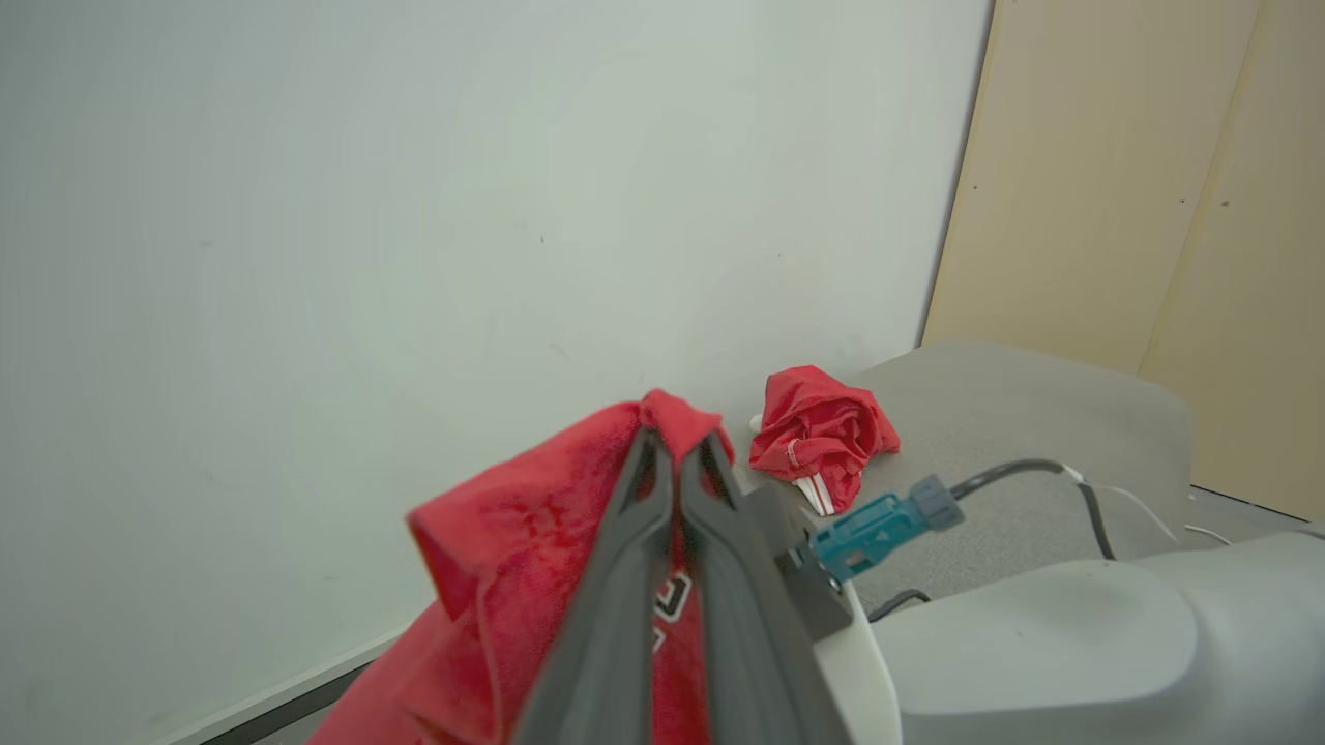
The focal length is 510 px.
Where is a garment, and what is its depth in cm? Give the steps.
Location: (825, 427)
Opposite edges: (765, 397), (863, 466)
Size in pixels = sqrt((863 - 765)^2 + (466 - 397)^2) = 120 px
Actual size: about 14.5 cm
Distance from the camera = focal length * actual size / size in pixels = 510 * 14.5 / 120 = 61.6 cm
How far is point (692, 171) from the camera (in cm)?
84.2
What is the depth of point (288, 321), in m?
0.53
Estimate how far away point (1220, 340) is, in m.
1.15
